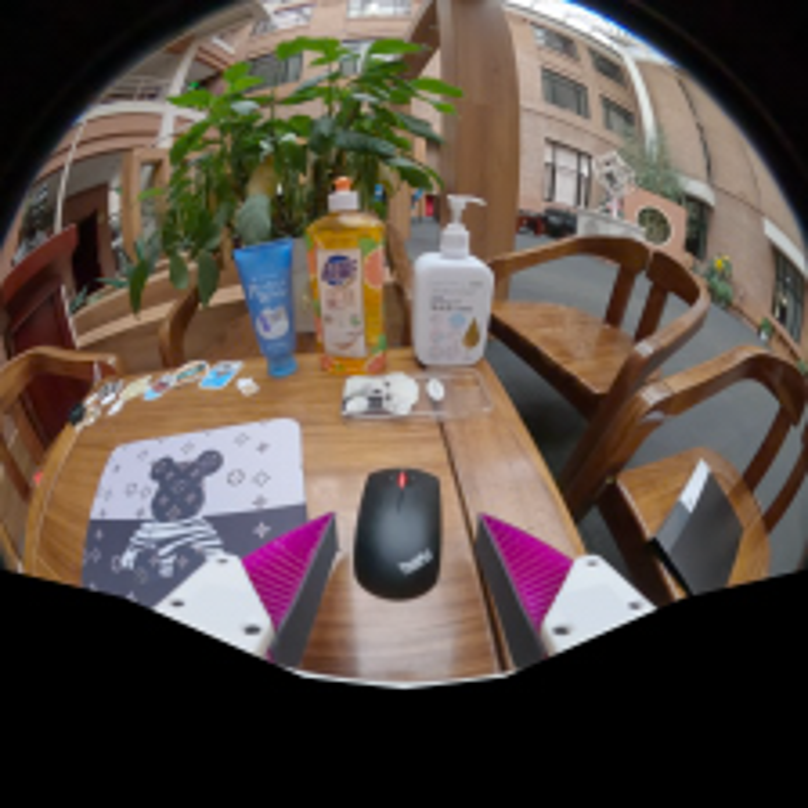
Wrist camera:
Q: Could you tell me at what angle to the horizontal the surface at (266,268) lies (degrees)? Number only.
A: 80
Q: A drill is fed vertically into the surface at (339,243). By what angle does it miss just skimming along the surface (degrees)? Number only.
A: 4
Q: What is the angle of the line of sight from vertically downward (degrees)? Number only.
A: 51
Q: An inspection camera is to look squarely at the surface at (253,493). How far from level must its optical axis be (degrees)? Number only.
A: 89
